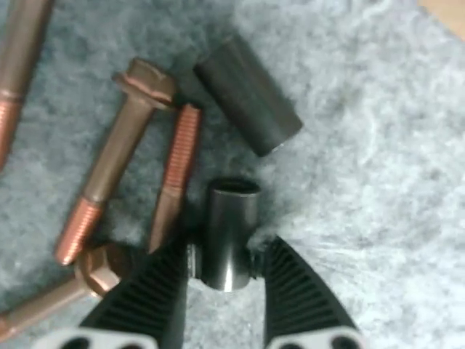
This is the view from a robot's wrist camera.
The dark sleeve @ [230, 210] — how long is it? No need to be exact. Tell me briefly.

38 millimetres.

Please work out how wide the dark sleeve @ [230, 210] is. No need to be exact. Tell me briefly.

16 millimetres

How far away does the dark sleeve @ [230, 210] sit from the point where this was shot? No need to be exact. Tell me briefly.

Its depth is about 102 millimetres.

